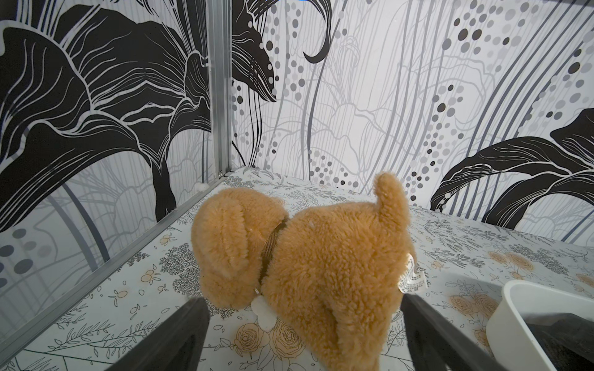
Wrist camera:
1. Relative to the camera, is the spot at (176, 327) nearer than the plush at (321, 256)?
yes
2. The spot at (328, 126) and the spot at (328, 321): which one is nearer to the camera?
The closer one is the spot at (328, 321).
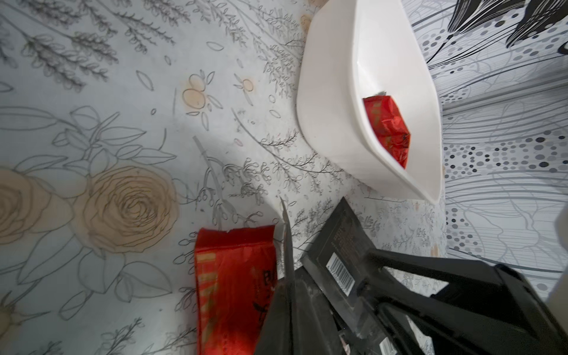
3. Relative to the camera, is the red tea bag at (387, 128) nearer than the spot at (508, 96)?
yes
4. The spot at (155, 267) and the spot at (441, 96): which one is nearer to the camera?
The closer one is the spot at (155, 267).
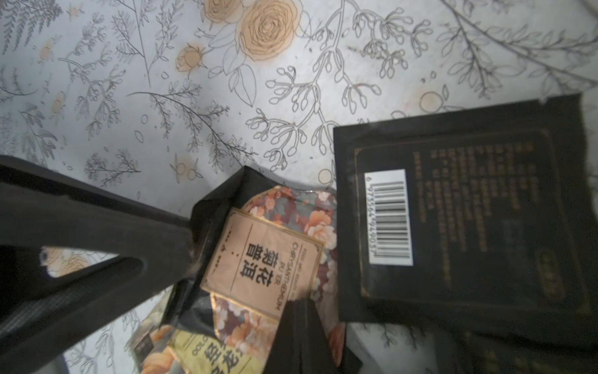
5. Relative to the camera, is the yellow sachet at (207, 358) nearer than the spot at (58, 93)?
yes
